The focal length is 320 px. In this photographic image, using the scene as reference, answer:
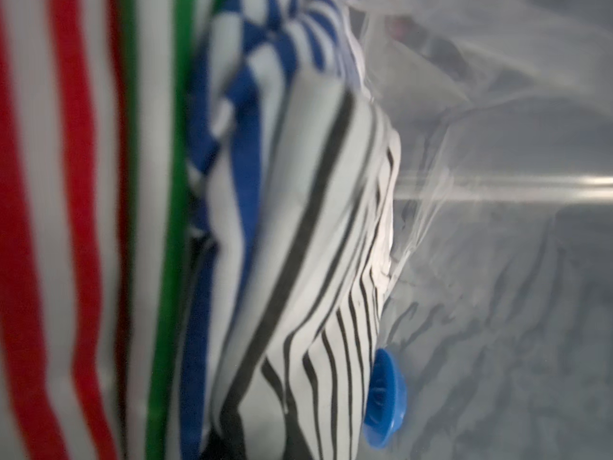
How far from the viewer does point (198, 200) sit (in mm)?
65

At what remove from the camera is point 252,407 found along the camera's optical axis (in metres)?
0.072

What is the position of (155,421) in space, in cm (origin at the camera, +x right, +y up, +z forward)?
(-3.4, -4.0, 6.6)

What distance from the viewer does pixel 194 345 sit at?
0.065 m

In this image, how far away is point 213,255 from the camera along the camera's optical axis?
0.065 m

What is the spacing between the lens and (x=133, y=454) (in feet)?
0.212

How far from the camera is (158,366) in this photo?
6.5 centimetres

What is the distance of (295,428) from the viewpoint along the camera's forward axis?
0.079m

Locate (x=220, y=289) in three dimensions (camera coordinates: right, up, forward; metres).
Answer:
(-0.019, -0.012, 0.066)

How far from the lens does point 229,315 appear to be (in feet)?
0.220

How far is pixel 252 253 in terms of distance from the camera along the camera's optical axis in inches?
2.71

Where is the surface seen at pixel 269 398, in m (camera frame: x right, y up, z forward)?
(-0.009, -0.038, 0.075)
